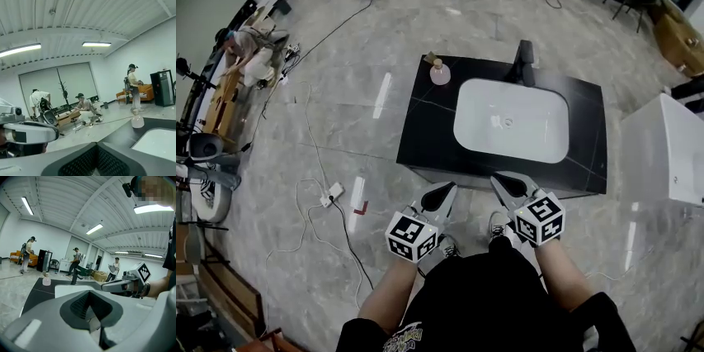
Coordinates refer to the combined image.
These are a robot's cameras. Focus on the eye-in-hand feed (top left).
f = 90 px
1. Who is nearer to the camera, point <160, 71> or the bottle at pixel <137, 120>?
The bottle at pixel <137, 120>.
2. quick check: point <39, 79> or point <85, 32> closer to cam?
Point <85, 32>.
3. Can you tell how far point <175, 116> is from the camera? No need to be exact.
131 cm.
